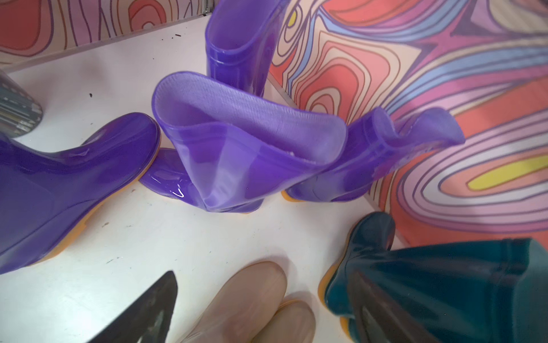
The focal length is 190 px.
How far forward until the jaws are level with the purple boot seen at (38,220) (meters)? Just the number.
0.089
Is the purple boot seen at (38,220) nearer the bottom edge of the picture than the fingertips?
no
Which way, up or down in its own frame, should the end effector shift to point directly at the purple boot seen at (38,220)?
down
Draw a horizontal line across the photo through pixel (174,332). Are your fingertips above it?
yes
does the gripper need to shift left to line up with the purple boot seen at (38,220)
yes
